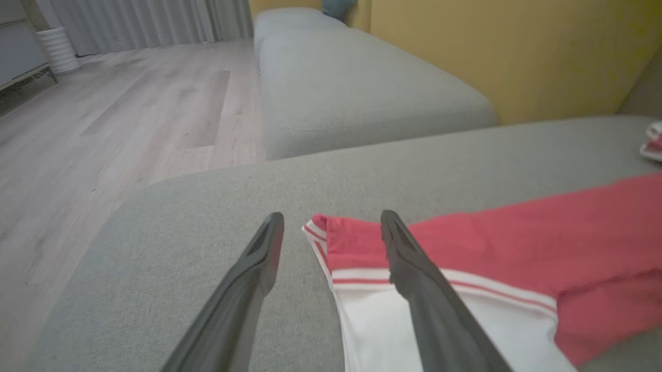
How far do you reckon point x=380, y=306 is from the white sleeve at x=373, y=320 (m)?

Measured in 3D, the distance from point x=380, y=306 to the white sleeve at x=373, y=320 is 0.011 metres.

Out of point x=424, y=153 and point x=380, y=306, which is closer in?

Weighing point x=424, y=153 against point x=380, y=306 for camera distance, the nearer is point x=380, y=306.

Could you estimate how far the white sleeve at x=373, y=320 is from the camera (m)?

The depth at the white sleeve at x=373, y=320 is 0.174 metres.

Point x=466, y=63 is how far from the camera (m)?

The distance between the lens and point x=466, y=63 is 0.735 metres.

Along the viewing direction, how far away is point x=53, y=133 (m)?

The camera sees point x=53, y=133 at a depth of 1.284 metres.

